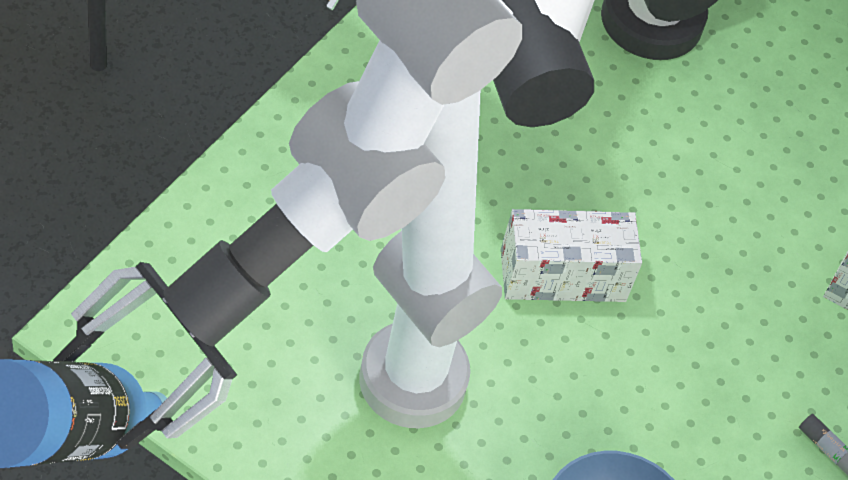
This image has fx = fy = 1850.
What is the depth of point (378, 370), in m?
1.822
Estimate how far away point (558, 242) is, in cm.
188.1
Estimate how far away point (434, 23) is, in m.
1.284
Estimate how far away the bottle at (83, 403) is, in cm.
139.2
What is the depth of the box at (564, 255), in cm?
194.3
